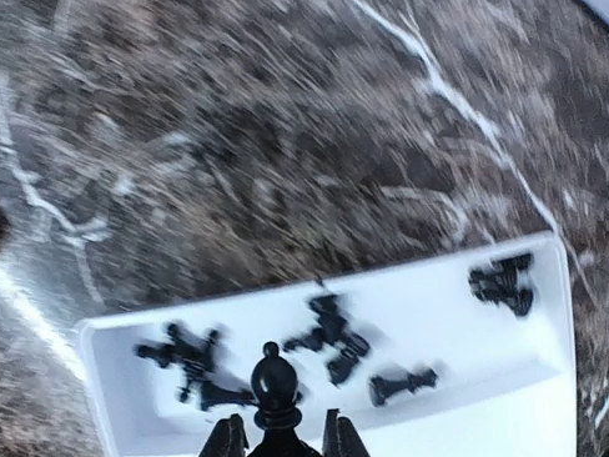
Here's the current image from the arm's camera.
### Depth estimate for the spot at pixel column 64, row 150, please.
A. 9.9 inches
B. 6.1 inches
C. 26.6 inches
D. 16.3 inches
A

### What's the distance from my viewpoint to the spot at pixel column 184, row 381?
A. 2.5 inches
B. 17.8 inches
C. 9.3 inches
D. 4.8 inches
C

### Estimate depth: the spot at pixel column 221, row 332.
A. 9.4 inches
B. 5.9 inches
A

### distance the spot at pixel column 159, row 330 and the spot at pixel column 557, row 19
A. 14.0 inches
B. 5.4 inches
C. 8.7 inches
A

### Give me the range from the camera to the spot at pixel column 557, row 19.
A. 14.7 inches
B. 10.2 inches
B

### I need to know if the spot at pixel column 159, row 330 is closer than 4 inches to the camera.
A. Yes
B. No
B

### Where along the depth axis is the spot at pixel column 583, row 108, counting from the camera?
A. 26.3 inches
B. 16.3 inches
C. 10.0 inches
C

